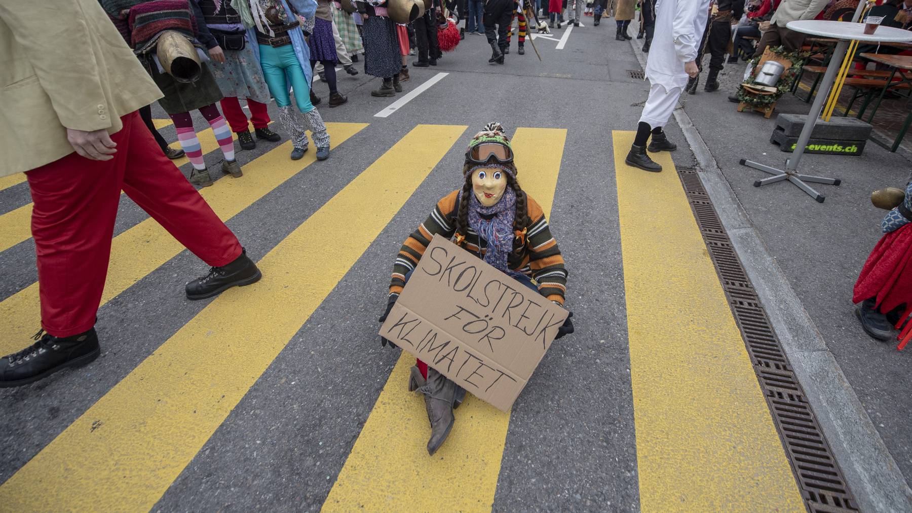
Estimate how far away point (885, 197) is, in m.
2.504
